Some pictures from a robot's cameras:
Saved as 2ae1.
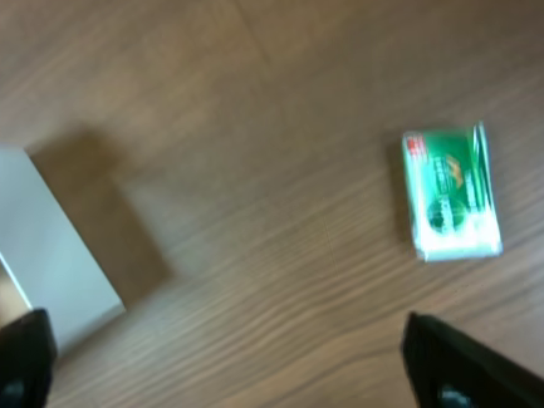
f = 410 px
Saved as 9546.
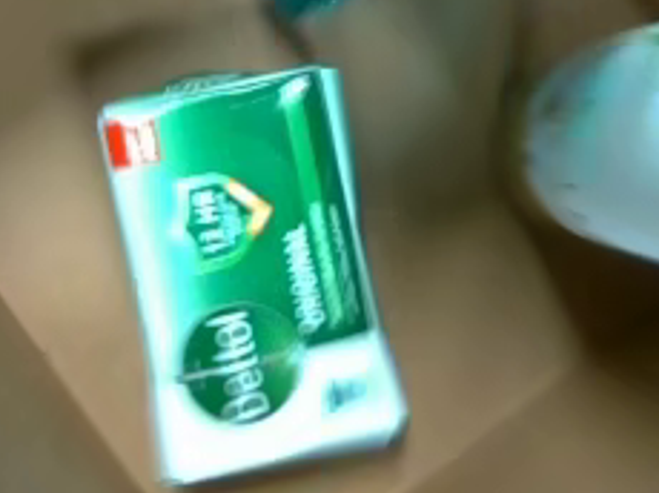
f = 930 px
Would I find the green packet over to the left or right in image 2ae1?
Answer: right
